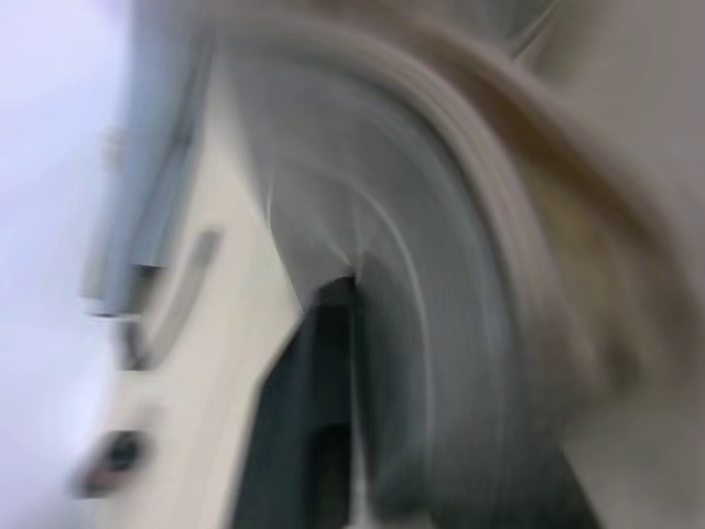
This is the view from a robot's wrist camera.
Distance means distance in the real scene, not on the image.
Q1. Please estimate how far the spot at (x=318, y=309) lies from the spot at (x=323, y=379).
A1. 1.7 centimetres

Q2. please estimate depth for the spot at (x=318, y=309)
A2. 8.1 centimetres

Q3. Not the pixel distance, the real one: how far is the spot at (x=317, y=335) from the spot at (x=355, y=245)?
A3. 2.2 centimetres

